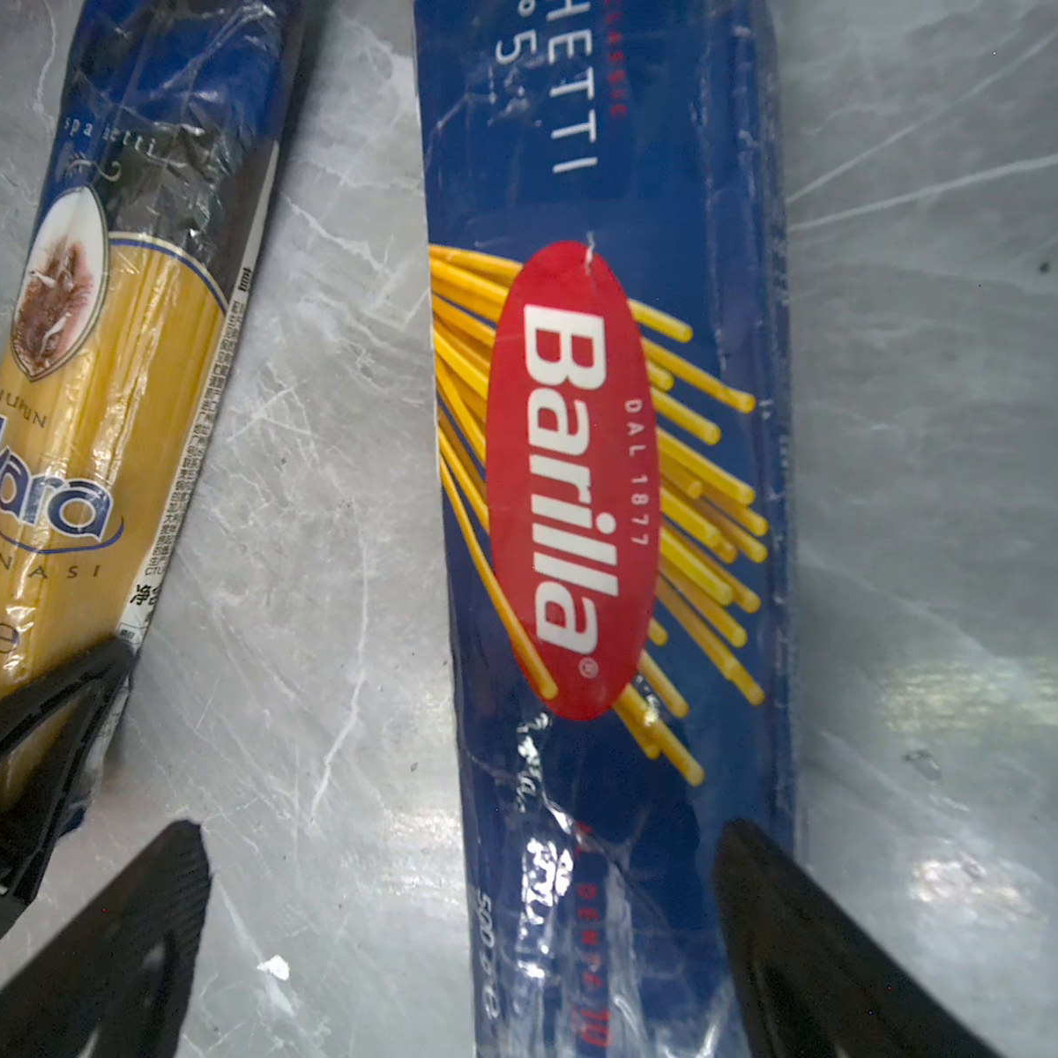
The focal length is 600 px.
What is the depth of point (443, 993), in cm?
17.1
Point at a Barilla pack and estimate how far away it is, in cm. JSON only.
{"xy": [609, 292], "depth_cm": 11.1}
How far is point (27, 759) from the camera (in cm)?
19.4
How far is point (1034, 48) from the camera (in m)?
0.115
